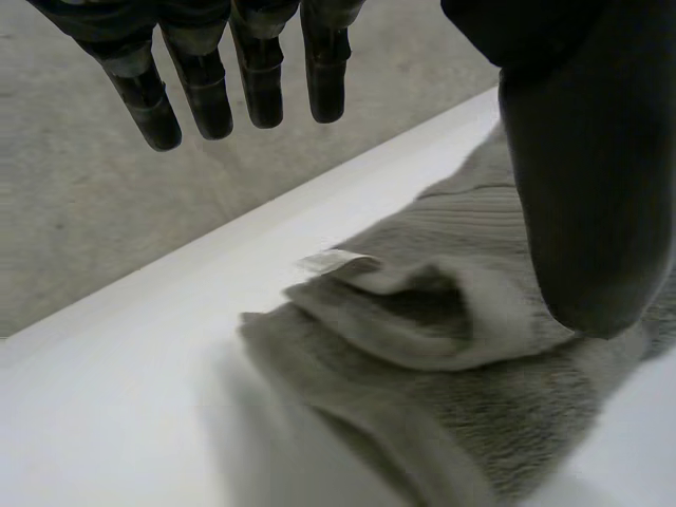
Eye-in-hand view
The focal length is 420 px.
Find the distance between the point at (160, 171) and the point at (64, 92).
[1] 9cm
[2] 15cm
2
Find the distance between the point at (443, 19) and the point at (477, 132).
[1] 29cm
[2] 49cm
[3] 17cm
1
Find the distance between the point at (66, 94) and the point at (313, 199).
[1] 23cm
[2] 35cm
2
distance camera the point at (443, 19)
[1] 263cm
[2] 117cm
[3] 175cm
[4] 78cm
4
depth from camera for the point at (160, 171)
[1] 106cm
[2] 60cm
2
